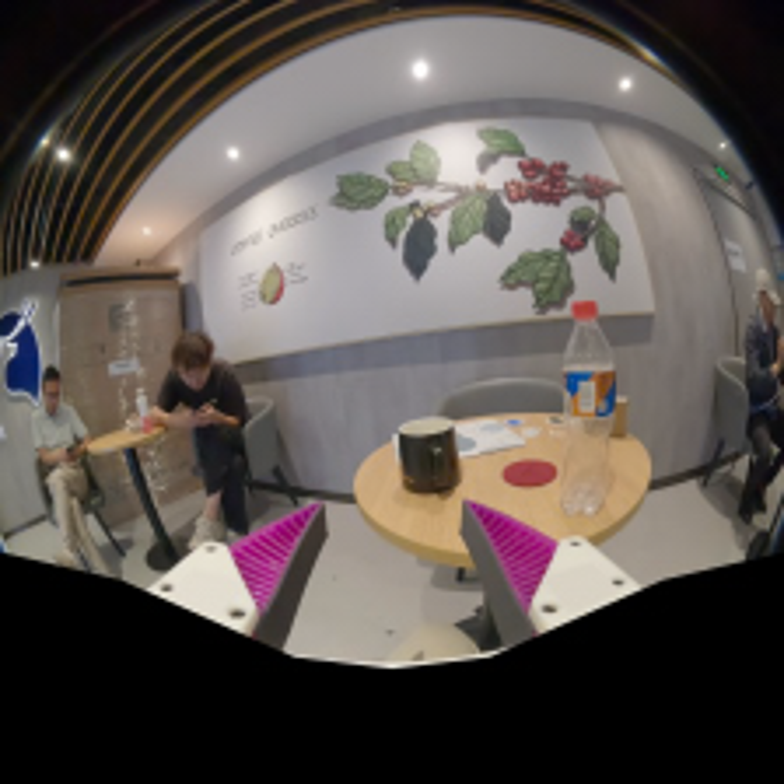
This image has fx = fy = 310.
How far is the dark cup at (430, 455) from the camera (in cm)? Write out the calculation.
Actual size ≈ 8.3 cm
Opposite edges: (401, 459), (457, 452)
Apparent size = sqrt((457 - 401)^2 + (459 - 452)^2) = 56 px
Depth = focal length * actual size / apparent size = 310 * 8.3 / 56 = 45.9 cm
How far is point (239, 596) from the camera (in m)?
0.066
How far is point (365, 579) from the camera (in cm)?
123.3
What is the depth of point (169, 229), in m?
1.945
